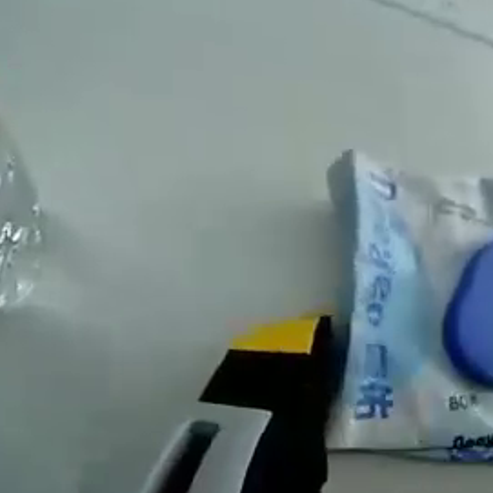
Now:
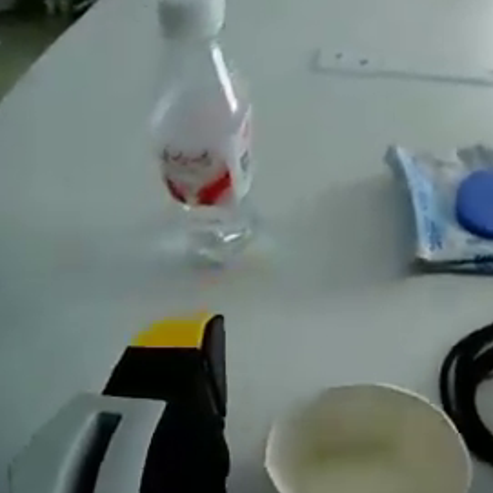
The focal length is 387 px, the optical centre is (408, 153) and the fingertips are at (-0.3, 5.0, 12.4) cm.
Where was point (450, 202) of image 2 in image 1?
[440, 299]
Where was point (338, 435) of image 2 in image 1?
out of view
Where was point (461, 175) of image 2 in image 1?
[478, 236]
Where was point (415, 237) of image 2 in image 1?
[339, 387]
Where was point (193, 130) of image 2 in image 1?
out of view
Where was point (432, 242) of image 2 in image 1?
[369, 403]
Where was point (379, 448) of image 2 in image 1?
out of view
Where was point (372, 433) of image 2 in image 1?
out of view
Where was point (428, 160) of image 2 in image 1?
[422, 194]
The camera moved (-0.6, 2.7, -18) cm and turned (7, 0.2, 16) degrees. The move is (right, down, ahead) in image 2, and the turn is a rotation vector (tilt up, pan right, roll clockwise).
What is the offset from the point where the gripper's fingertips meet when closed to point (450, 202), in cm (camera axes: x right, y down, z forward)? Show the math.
Same point in image 1: (440, 299)
Lens distortion: small
With the camera's turn undone = (440, 299) rotated by (-7, -0.2, -16) degrees = (488, 340)
Parallax in y = 340 - 202 = 138 px
Pixels from centre = 340 - 153 = 187 px
Depth = (focal length * move down - pixels from centre * move ahead) / parallax = (387 * 2.7 - 187 * (-18)) / 138 = (1044.9 - (-3366)) / 138 = 4410.9 / 138 = 32.0 cm
Right of the camera = (x - centre x) * depth / focal length = (450 - 408) * 32.0 / 387 = 3.5 cm
Down from the camera = (y - centre y) * depth / focal length = (202 - 153) * 32.0 / 387 = 4.1 cm
Offset = (right, down, depth) - fingertips = (3.5, 4.1, 32.0) - (-0.3, 5.0, 12.4) = (3.8, -0.9, 19.6) cm
Would closing now pinch that exact spot? no
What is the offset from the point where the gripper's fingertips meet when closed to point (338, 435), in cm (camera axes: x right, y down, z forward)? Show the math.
Same point in image 1: out of view, so can't triangulate
Depth by eye: about 13.2 cm
Right of the camera: about -3.1 cm
Down from the camera: about 12.1 cm
Offset = (right, down, depth) - fingertips = (-3.1, 12.1, 13.2) - (-0.3, 5.0, 12.4) = (-2.8, 7.1, 0.8) cm
Would closing now pinch that exact spot? no
